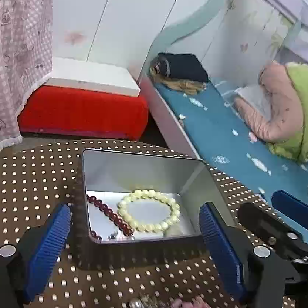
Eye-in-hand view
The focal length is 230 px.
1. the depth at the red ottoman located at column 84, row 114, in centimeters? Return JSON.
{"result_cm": 117.2}
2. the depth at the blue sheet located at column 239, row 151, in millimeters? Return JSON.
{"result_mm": 1122}
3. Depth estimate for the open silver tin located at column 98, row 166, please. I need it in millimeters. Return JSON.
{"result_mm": 225}
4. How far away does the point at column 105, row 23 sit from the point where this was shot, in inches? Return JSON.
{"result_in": 46.8}
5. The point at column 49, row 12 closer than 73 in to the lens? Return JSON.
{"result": true}
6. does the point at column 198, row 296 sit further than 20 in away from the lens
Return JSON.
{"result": false}
